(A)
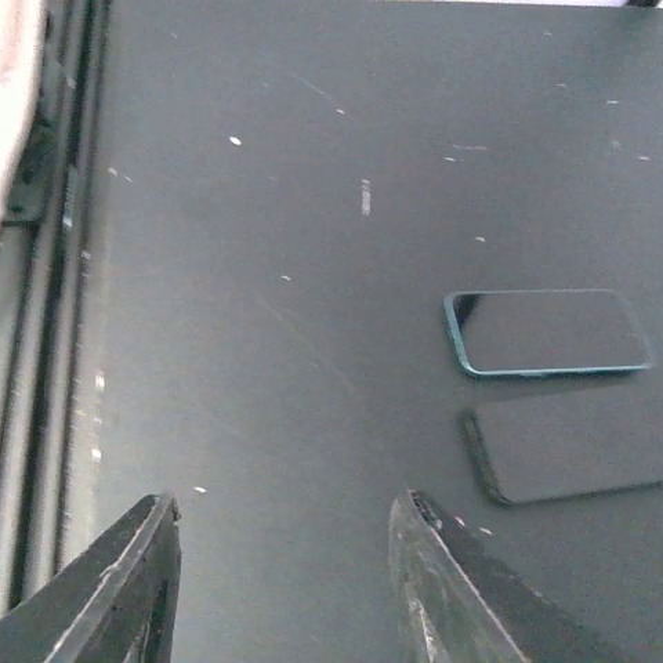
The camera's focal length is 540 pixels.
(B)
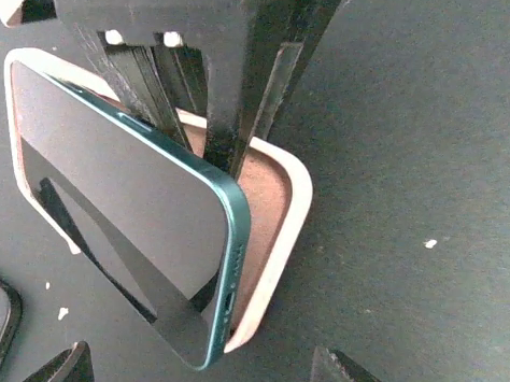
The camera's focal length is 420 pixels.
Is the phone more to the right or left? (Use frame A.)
right

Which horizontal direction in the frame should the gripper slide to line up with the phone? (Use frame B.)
left

